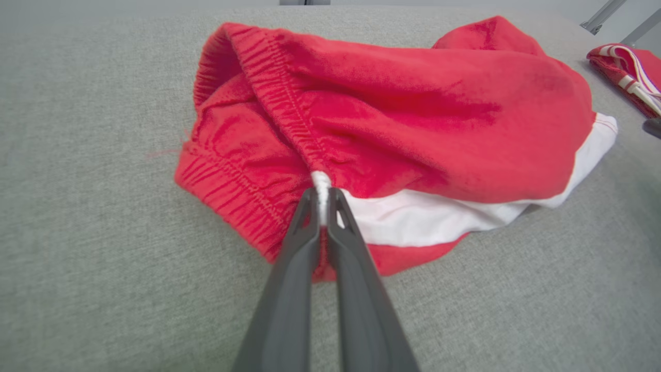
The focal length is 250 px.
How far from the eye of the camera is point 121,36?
197mm

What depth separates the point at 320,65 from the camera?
11.3 cm

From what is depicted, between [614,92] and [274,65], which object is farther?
[614,92]

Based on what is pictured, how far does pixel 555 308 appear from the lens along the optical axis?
0.139m

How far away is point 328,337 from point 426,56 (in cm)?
14.8

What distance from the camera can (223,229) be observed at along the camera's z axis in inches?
4.99

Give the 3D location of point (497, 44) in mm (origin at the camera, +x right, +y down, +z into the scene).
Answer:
(109, -86, 162)

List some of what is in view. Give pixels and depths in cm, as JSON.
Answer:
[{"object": "waistband", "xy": [268, 103], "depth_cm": 11.2}]

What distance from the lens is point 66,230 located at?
0.115 metres

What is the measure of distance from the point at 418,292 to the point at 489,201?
2.34 inches

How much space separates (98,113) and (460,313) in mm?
240

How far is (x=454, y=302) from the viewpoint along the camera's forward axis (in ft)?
0.427

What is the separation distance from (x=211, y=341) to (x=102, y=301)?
5.1cm

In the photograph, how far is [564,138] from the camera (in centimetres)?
15.4

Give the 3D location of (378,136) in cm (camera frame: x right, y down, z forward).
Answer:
(2.2, -1.8, 11.8)

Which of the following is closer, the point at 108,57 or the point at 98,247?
the point at 98,247

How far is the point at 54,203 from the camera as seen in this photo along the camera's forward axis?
120 millimetres

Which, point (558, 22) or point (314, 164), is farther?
point (558, 22)
